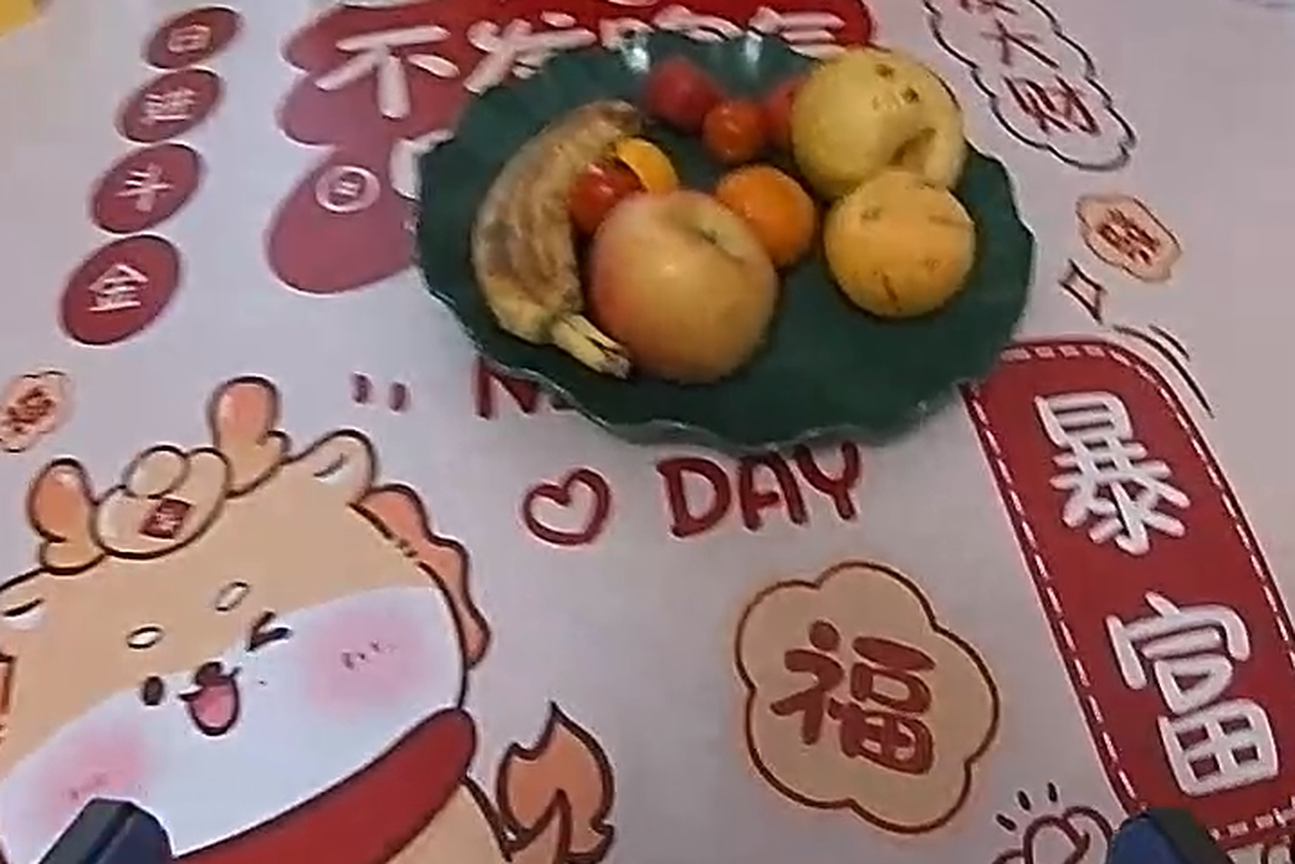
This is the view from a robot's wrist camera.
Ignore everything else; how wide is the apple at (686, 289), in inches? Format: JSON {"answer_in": 2.3}
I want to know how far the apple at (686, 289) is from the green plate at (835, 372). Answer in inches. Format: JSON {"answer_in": 2.9}
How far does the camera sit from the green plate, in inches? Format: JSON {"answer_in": 15.3}
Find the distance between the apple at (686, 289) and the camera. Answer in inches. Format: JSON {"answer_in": 13.6}
